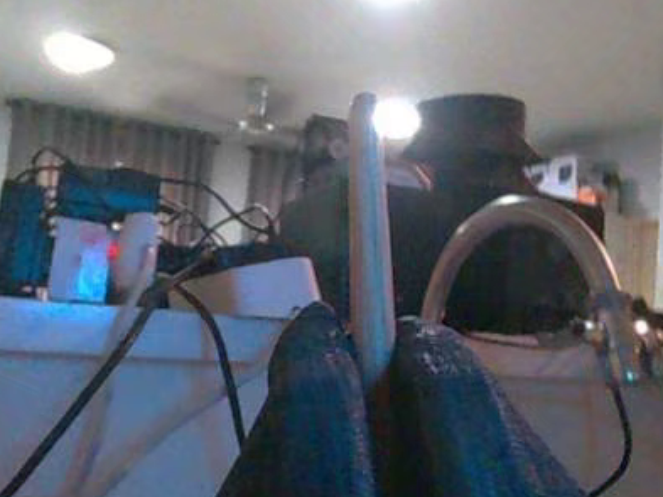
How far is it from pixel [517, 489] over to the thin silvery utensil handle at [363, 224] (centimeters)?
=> Straight line: 4.7 cm.
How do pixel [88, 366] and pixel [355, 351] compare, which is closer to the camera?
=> Should be pixel [355, 351].
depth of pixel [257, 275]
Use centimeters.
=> Somewhere near 49.1 cm.
